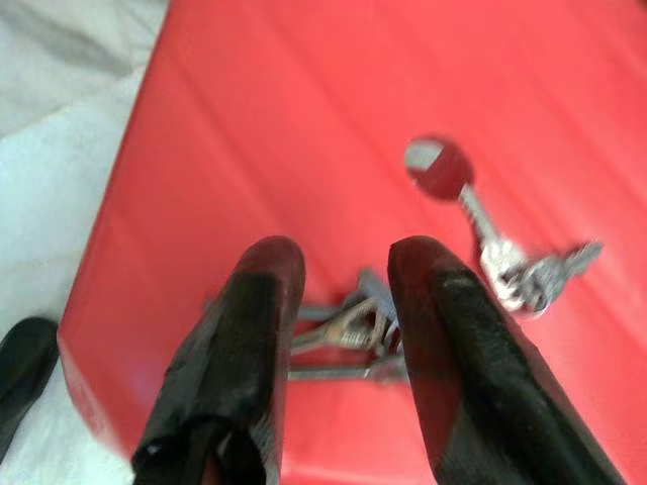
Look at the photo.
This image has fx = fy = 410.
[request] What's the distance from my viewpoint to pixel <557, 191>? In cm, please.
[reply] about 16.5 centimetres
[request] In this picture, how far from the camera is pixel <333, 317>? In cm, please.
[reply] about 13.8 centimetres
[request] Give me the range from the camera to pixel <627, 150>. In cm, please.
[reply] about 17.3 centimetres
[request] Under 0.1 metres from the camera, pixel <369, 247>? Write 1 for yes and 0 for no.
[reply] 0
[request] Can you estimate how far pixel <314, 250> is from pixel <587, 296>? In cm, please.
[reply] about 10.8 centimetres
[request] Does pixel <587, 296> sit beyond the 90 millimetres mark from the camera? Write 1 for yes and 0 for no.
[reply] 1
